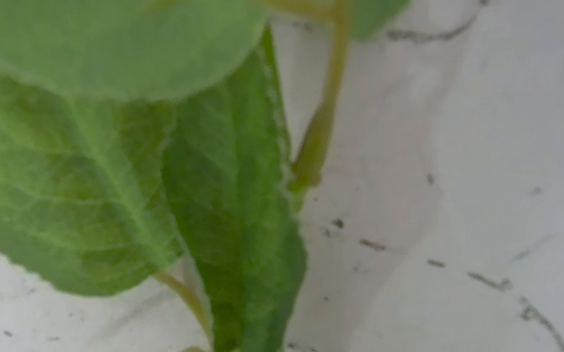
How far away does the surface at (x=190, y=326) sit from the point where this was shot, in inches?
3.4 in
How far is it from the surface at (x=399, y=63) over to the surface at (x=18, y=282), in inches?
3.4 in
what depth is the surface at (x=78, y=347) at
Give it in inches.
3.5 in
